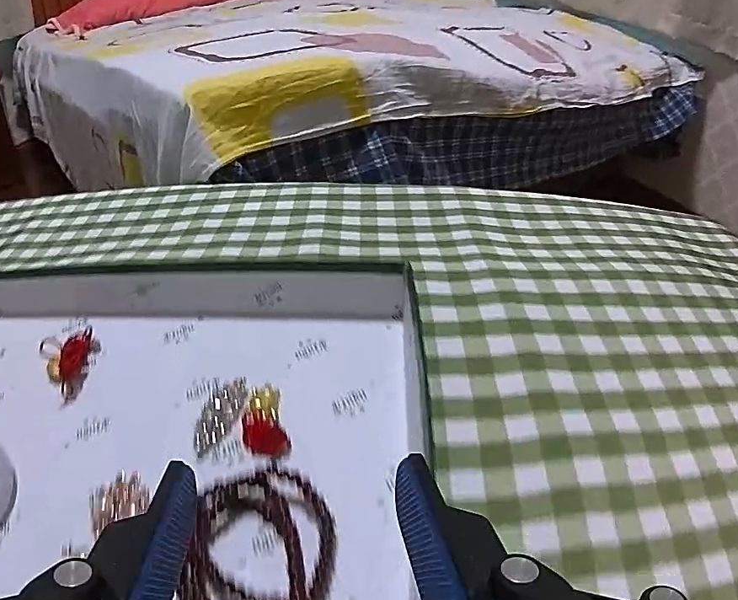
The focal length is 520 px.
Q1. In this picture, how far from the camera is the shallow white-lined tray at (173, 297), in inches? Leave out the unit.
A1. 11.2

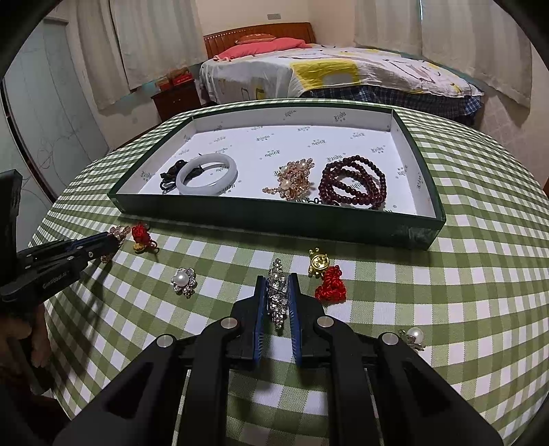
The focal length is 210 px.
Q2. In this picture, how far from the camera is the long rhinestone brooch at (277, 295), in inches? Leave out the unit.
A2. 4.7

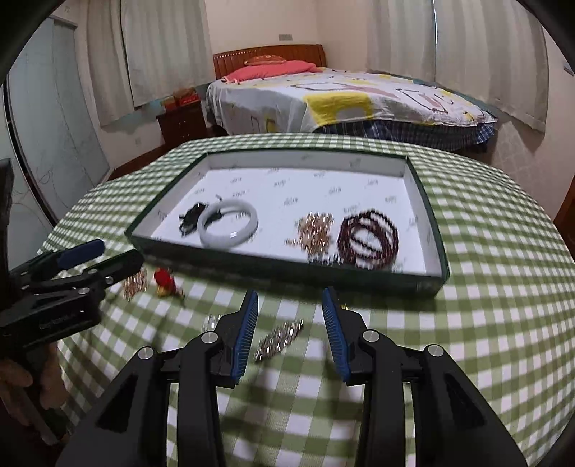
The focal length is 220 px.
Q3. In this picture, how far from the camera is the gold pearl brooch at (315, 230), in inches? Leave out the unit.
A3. 8.2

